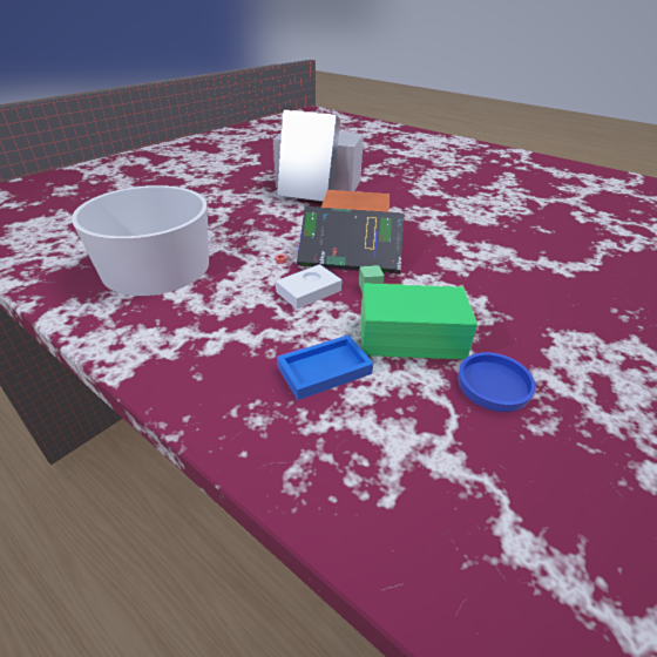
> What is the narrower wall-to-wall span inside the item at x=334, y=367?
approximately 35 mm
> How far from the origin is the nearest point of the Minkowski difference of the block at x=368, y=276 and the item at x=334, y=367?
approximately 90 mm
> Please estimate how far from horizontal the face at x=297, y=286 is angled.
approximately 0°
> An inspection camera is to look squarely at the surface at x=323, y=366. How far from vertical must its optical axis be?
approximately 0°
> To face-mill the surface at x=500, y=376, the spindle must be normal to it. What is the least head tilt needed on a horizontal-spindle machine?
approximately 90°
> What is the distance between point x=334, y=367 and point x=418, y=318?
approximately 85 mm
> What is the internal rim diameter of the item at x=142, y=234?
approximately 130 mm
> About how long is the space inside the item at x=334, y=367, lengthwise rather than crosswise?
approximately 63 mm
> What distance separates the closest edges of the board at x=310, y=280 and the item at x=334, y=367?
approximately 74 mm
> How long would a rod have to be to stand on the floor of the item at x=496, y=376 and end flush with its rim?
approximately 8 mm
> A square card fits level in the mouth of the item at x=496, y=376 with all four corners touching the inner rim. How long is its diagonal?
approximately 56 mm
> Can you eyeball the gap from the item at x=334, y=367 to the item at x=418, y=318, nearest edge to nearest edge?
approximately 4 mm
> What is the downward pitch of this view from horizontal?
approximately 38°
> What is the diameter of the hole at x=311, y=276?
approximately 20 mm
